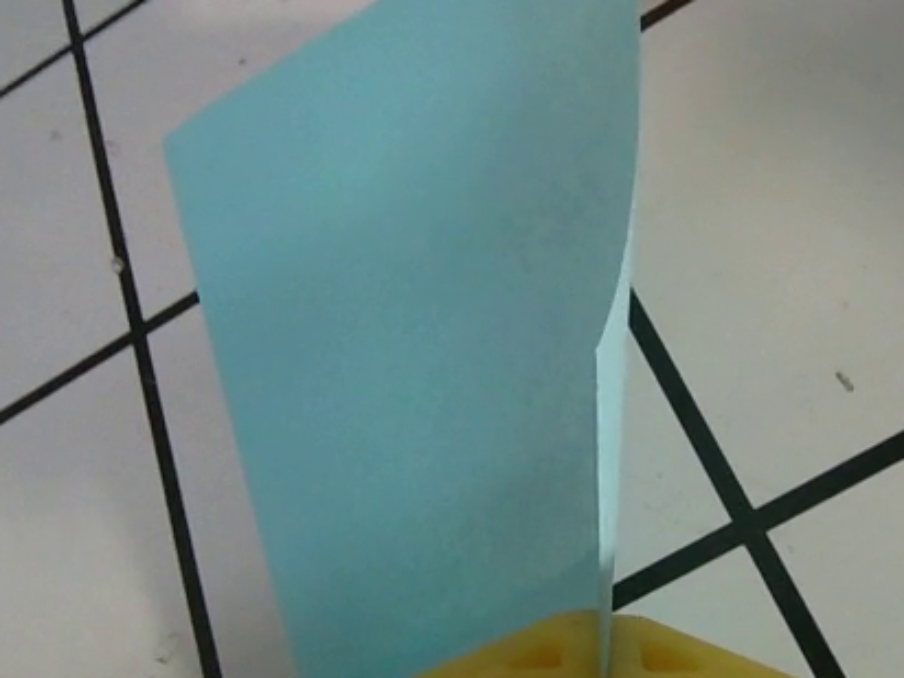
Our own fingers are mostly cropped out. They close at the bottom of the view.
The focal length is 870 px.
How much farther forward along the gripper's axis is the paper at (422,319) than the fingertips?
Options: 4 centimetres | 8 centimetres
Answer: 8 centimetres
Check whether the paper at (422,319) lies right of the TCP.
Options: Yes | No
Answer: No
